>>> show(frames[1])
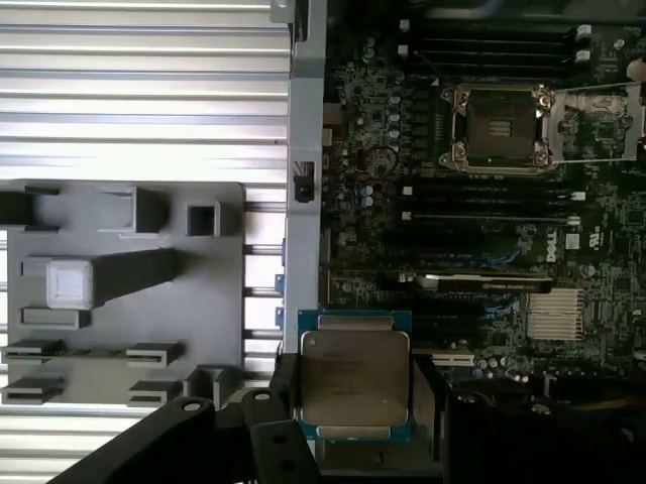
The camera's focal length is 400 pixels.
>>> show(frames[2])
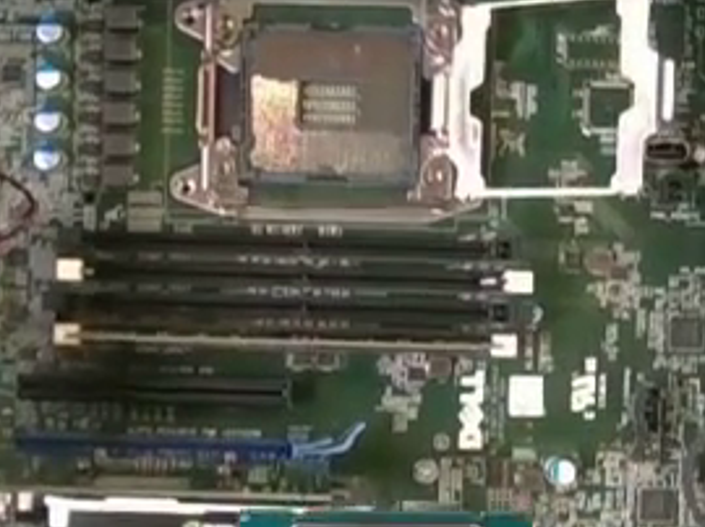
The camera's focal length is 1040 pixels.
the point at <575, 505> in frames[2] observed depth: 34.7 cm
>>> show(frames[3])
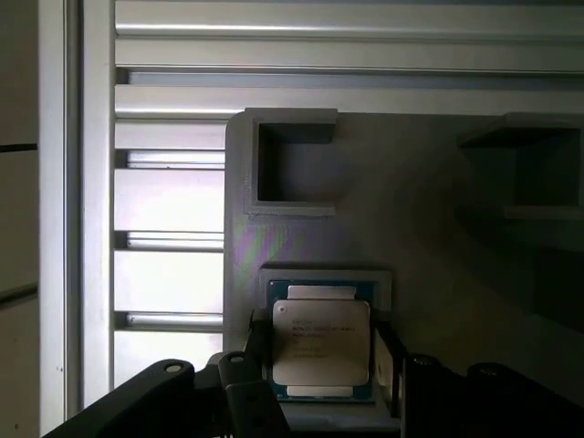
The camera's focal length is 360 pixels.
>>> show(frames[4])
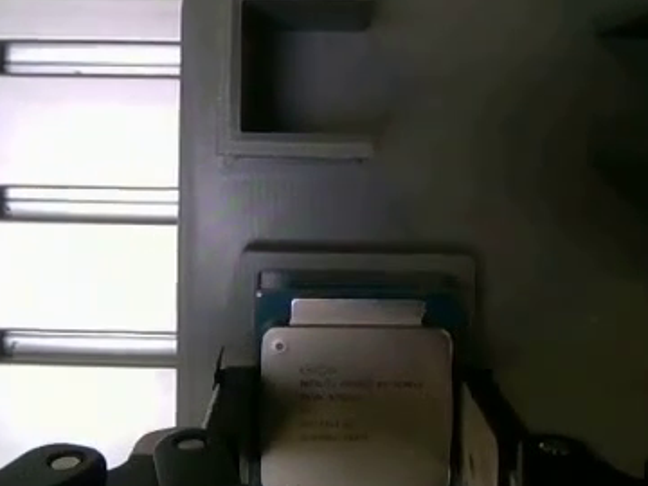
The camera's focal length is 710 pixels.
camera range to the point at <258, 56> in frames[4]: 16.8 cm
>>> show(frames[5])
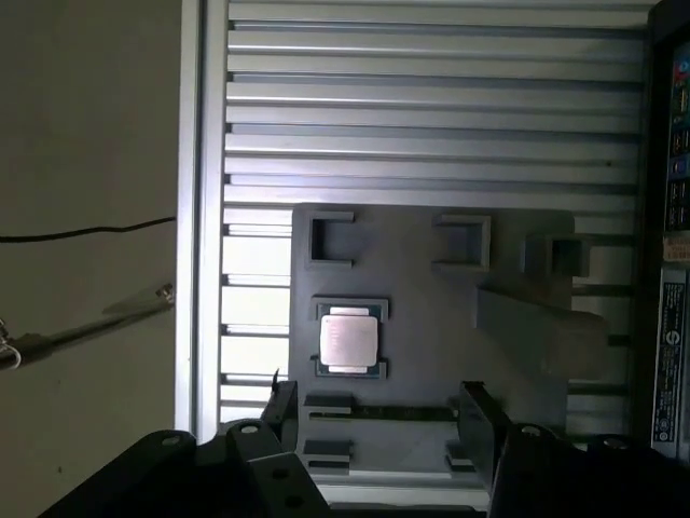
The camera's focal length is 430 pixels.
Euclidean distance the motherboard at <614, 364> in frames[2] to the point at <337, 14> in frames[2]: 14.9 cm
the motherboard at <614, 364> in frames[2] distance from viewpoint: 35.0 cm
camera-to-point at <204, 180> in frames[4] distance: 18.3 cm
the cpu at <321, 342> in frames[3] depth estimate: 15.4 cm
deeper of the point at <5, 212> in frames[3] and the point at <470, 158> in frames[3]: the point at <5, 212> in frames[3]
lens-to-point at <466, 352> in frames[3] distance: 16.9 cm
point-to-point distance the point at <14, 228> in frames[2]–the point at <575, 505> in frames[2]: 21.0 cm
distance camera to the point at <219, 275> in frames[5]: 33.6 cm
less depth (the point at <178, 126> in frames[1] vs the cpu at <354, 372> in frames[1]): the cpu at <354, 372> in frames[1]
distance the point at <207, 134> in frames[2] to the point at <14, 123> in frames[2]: 6.5 cm
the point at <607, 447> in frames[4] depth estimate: 19.7 cm
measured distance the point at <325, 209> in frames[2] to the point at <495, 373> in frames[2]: 7.9 cm
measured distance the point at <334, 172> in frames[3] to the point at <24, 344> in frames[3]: 124.8 cm
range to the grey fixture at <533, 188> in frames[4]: 18.6 cm
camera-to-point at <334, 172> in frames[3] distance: 16.6 cm
